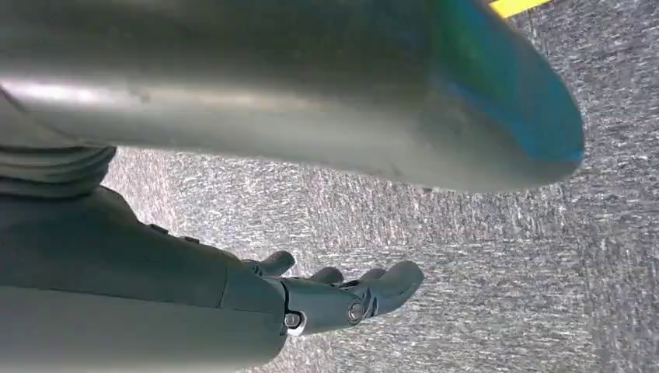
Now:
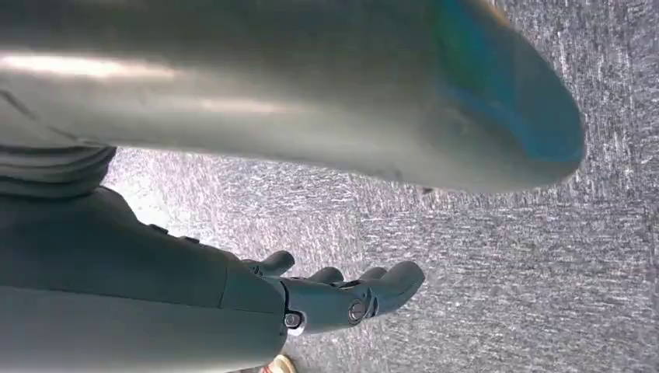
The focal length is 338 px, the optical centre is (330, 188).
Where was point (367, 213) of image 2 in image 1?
[324, 249]
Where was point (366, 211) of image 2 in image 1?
[323, 247]
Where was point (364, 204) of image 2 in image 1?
[322, 240]
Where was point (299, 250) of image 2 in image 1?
hidden
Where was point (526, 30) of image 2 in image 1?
hidden
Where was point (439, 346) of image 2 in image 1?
out of view
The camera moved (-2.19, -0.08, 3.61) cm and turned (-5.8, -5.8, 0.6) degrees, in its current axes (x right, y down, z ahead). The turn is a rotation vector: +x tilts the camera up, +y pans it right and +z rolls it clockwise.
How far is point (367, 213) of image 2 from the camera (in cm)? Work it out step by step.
Match in image 1: (324, 249)
Lens distortion: small
Corrected for the turn = (324, 249) rotated by (5.8, 5.8, -0.6) degrees = (359, 214)
Disparity in x = 359 - 367 = -8 px, too small to triangulate
Depth: about 73.5 cm
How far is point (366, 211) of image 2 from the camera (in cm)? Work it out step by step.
Match in image 1: (323, 247)
Lens distortion: small
Corrected for the turn = (323, 247) rotated by (5.8, 5.8, -0.6) degrees = (358, 212)
Disparity in x = 358 - 366 = -8 px, too small to triangulate
Depth: about 73.7 cm
